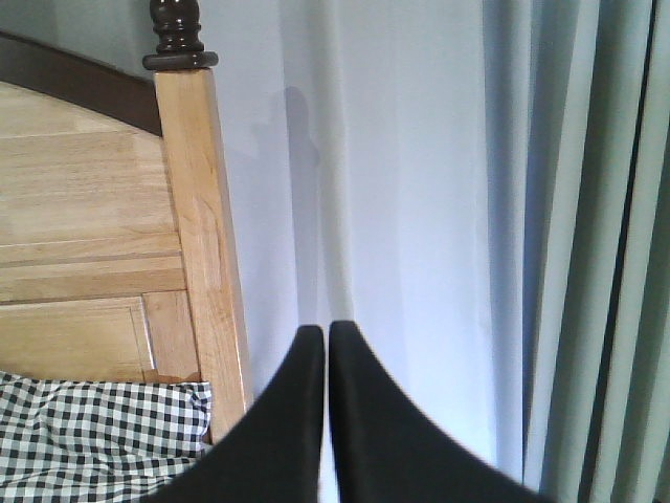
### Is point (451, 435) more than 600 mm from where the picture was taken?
Yes

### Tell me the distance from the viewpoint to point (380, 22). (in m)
Its depth is about 0.752 m.

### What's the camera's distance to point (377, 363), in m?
About 0.100 m.

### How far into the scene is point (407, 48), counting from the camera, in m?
Roughly 0.763 m.

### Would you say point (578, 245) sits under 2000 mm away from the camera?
Yes

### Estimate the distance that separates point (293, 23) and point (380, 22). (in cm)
12.5 cm

